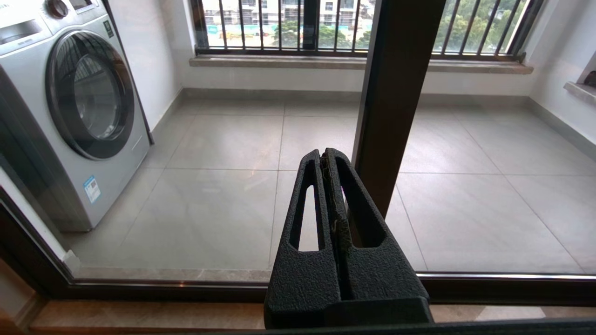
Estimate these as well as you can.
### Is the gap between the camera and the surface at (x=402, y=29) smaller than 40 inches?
yes

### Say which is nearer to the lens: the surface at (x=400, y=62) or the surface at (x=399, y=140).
The surface at (x=400, y=62) is nearer the lens.

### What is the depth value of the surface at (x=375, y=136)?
Looks like 20.6 inches.

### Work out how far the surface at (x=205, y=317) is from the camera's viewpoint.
About 35.7 inches.

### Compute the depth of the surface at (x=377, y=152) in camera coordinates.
Approximately 21.5 inches.

